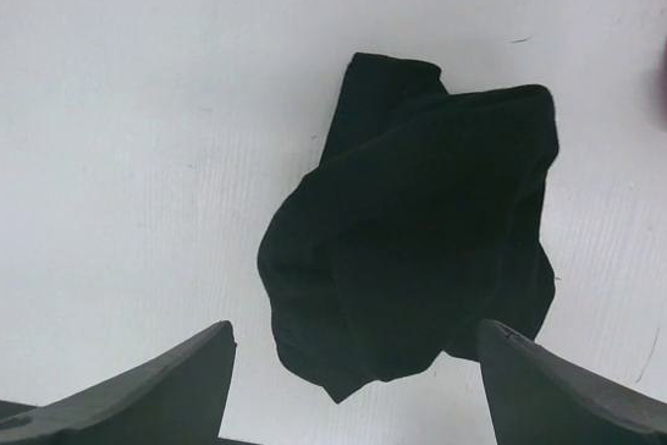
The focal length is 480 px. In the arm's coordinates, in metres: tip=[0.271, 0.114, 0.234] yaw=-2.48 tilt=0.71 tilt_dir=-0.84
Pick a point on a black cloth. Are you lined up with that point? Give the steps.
Black cloth: at (404, 241)
Going straight down, the gripper lands at: (369, 273)
Error right in the picture ~ 0.019 m
Error up in the picture ~ 0.017 m
Picture right, in the arm's axes = (cos(yaw), sin(yaw)) = (cos(-2.48), sin(-2.48)) = (-0.789, -0.614)
Picture up, in the arm's axes = (-sin(yaw), cos(yaw)) = (0.614, -0.789)
Move = error right * picture right + error up * picture up = 0.019 * (-0.789, -0.614) + 0.017 * (0.614, -0.789) = (-0.005, -0.025) m
New position = tip + move = (0.271, 0.114) + (-0.005, -0.025) = (0.266, 0.089) m
Length of the move = sqrt((-0.005)**2 + (-0.025)**2) = 0.025 m
Lined up (within 0.02 m)? 0.025 >= 0.02, so no
